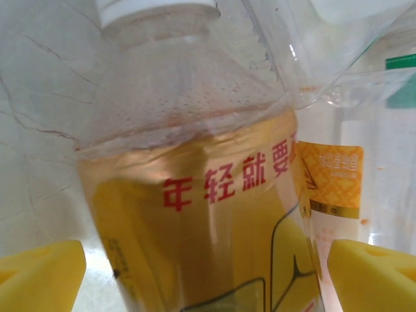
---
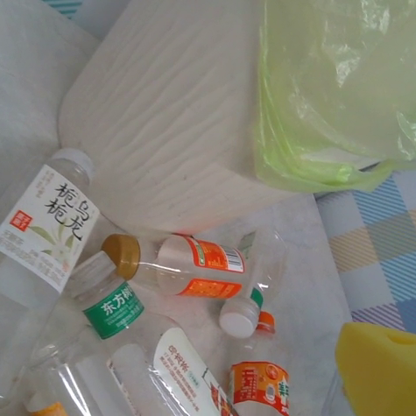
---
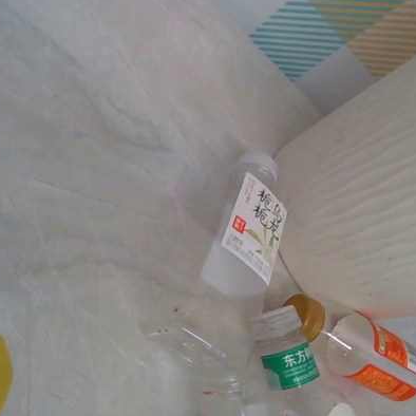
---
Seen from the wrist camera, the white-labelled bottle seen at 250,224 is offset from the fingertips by 2.9 centimeters to the right.
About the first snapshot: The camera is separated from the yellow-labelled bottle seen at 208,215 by 5.1 centimeters.
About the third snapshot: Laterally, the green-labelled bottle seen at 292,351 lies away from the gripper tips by 5.9 centimeters to the right.
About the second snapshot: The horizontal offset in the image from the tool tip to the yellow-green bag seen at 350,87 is 9.8 centimeters to the right.
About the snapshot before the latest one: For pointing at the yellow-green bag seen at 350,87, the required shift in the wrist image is up.
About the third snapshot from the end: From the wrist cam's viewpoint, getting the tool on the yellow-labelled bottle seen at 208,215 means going up.
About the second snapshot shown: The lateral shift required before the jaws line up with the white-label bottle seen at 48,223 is 7.8 centimeters to the left.
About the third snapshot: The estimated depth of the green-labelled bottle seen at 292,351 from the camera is 31.5 centimeters.
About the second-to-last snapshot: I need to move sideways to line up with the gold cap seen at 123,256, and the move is 3.2 centimeters to the left.
